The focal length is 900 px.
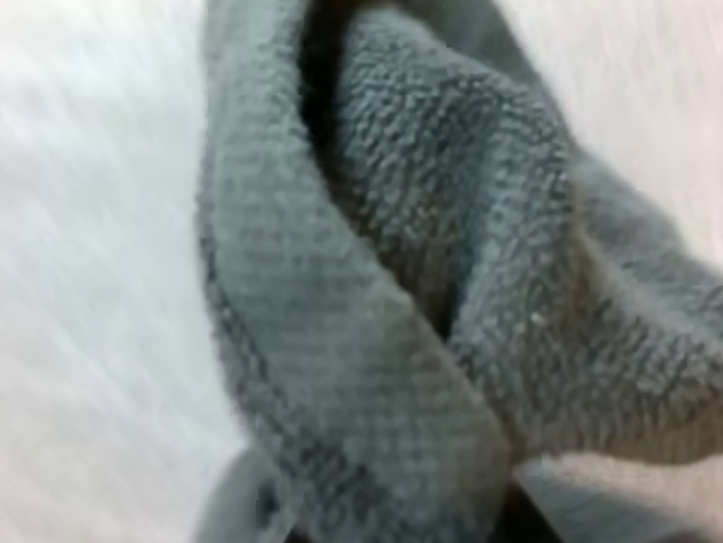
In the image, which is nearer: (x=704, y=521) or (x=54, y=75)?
(x=704, y=521)

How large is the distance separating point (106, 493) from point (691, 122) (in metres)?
0.28

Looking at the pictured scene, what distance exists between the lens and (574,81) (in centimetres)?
40.6

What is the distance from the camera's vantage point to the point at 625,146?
0.39m

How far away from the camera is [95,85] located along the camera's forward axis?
1.516 feet

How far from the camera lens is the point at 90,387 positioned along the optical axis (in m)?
0.39

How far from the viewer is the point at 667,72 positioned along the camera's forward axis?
399 millimetres

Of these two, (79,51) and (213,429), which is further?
(79,51)

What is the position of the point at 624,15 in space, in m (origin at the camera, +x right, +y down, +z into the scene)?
(0.120, -0.117, 0.416)

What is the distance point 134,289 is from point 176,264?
0.02 meters

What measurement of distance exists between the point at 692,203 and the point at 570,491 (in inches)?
5.02

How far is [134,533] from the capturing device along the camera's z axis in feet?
1.16

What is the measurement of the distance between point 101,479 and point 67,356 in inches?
2.34

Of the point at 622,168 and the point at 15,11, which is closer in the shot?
the point at 622,168

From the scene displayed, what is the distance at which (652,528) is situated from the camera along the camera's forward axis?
1.051ft

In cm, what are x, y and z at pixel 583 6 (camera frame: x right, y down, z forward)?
(10.3, -12.3, 42.3)

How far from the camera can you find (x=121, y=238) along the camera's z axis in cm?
41.7

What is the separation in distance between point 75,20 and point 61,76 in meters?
0.04

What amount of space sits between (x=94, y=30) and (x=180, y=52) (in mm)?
55

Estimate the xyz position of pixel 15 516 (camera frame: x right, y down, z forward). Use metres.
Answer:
(-0.139, 0.099, 0.367)

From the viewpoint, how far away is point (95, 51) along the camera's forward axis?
473mm
